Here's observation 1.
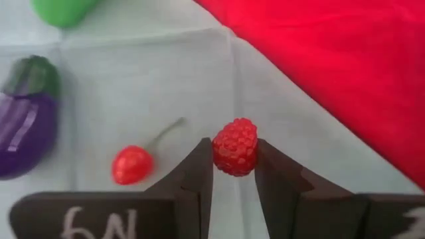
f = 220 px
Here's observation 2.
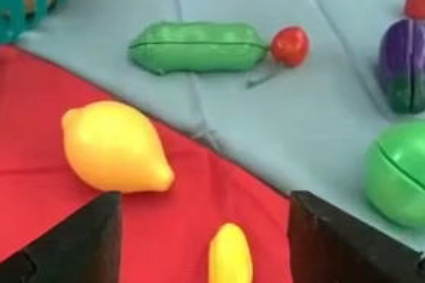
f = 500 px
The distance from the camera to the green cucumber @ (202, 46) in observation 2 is 307 millimetres.
